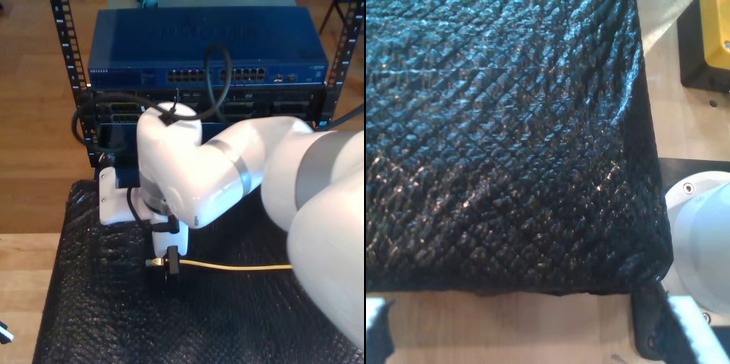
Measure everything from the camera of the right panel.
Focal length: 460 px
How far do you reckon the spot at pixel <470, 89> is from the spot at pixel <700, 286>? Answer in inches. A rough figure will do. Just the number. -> 8
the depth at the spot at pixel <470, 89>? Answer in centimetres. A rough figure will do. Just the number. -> 24
